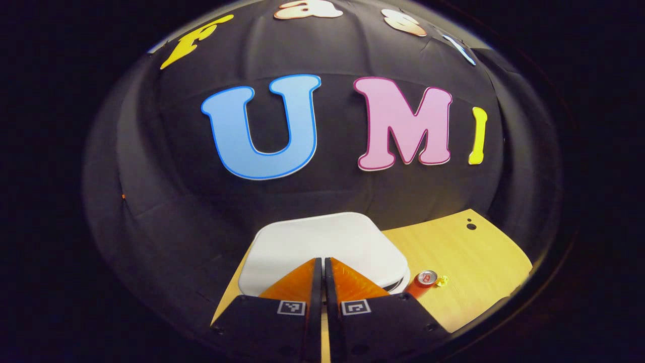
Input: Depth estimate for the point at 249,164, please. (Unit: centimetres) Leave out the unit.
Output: 40.5
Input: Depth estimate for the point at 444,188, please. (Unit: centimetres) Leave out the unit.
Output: 51.3
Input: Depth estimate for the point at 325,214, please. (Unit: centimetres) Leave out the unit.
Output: 52.9
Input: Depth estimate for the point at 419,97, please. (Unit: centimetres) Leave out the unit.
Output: 34.7
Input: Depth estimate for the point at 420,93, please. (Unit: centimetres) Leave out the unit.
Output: 34.1
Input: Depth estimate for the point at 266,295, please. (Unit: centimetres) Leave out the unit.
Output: 7.4
